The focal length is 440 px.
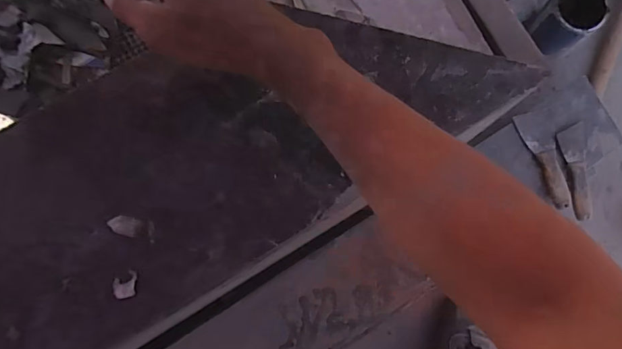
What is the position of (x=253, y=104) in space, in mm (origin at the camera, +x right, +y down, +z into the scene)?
(-51, -66, 425)

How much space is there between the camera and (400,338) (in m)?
0.789

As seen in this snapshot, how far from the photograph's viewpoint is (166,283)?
418 mm

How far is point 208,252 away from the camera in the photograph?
15.97 inches

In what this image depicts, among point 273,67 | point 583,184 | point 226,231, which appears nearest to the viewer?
point 273,67

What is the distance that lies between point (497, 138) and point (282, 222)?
1.649 ft

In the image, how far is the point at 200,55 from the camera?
1.003 feet

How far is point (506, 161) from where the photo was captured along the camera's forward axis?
73.4 cm

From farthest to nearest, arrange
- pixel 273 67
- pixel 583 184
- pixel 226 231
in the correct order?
pixel 583 184
pixel 226 231
pixel 273 67

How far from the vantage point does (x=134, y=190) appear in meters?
0.423

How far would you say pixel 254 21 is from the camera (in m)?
0.287

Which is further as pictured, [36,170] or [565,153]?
[565,153]

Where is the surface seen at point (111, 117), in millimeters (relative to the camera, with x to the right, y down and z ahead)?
(-178, -52, 434)

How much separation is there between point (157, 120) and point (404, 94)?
0.763ft

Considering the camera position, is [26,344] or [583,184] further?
[583,184]

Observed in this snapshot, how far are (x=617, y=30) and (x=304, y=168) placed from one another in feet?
2.640

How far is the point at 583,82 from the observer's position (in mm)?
755

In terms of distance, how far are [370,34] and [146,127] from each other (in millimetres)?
228

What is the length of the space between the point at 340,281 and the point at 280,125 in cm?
39.4

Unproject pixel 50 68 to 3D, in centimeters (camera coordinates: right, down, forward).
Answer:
(-85.0, -35.1, 161.7)

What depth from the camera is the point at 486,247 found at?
215mm

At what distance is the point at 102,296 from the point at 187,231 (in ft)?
0.310

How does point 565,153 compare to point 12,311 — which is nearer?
point 12,311
